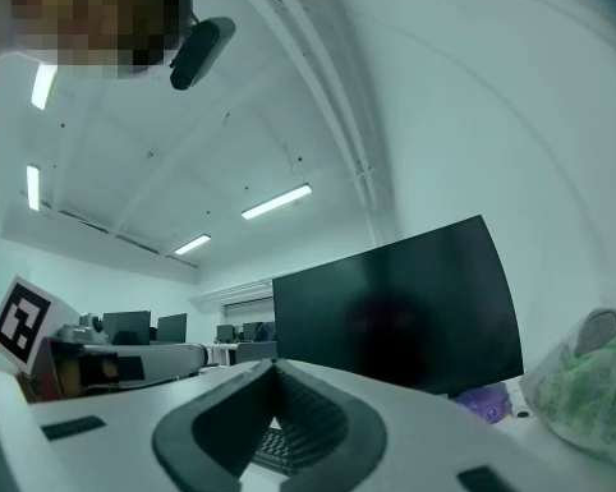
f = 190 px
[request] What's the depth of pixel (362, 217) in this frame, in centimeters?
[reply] 359.6 cm
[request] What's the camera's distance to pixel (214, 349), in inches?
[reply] 148.6 in
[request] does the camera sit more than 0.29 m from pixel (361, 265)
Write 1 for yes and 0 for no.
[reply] 1
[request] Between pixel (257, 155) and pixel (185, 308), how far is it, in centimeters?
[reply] 438.9 cm
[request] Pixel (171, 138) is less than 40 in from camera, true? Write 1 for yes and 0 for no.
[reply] 0
